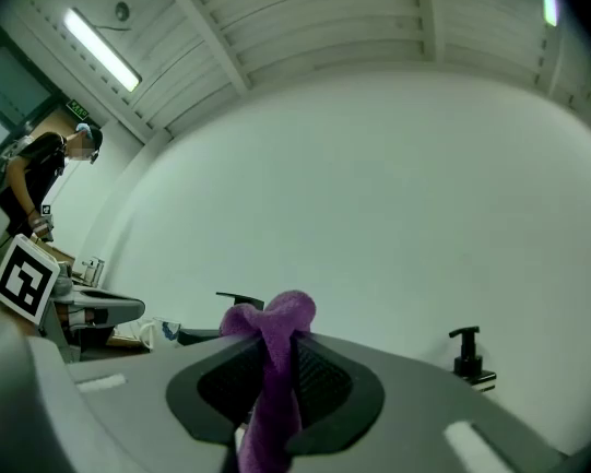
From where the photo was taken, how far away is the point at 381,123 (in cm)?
46.1

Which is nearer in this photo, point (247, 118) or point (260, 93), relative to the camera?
point (247, 118)

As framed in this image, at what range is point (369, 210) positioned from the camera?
0.340 meters

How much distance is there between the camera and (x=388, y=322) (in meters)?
0.234

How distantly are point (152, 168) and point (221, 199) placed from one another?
1.449 m

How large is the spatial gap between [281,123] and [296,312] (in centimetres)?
80.0

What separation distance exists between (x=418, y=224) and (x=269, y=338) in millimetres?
340

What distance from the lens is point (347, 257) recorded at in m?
0.310

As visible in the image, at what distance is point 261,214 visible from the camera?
0.435 meters

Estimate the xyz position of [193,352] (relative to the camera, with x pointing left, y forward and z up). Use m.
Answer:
(0.045, 0.056, -0.052)

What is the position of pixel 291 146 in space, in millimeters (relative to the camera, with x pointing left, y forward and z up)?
(12, 548, 317)

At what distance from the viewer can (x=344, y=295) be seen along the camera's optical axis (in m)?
0.280

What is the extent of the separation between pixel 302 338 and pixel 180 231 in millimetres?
623

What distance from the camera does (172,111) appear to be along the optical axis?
1487mm

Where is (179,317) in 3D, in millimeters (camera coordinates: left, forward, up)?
(316, 360, -221)

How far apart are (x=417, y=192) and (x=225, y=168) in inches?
26.10

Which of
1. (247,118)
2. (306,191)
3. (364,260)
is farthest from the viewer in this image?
(247,118)

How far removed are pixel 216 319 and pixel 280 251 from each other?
21.8 cm

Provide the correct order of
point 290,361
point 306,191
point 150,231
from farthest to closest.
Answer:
point 150,231
point 306,191
point 290,361

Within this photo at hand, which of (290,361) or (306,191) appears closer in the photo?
(290,361)

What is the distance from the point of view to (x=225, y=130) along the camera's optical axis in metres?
0.894

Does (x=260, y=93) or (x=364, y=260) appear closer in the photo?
(x=364, y=260)

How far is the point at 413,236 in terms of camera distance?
284 mm
